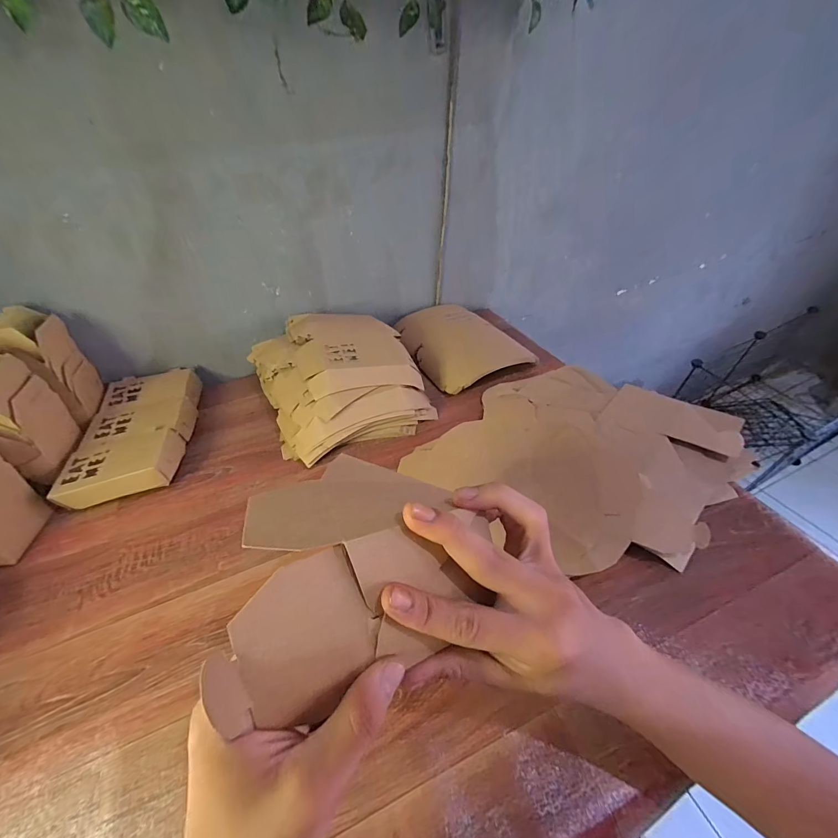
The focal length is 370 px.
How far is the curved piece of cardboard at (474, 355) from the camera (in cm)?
77.2
